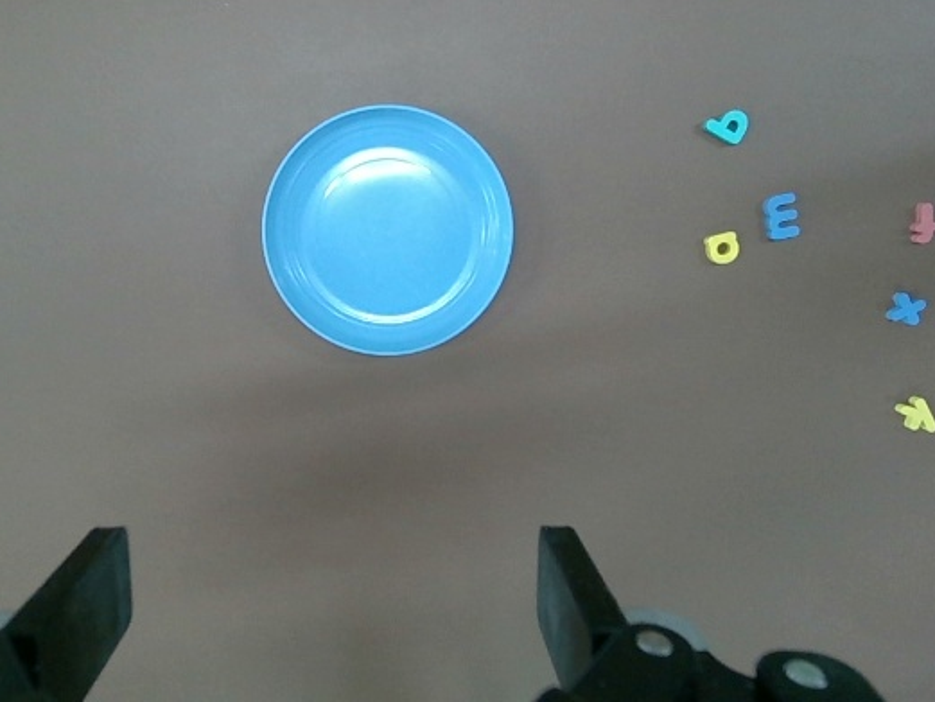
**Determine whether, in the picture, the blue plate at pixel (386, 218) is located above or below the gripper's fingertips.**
Above.

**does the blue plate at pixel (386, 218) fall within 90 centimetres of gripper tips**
Yes.

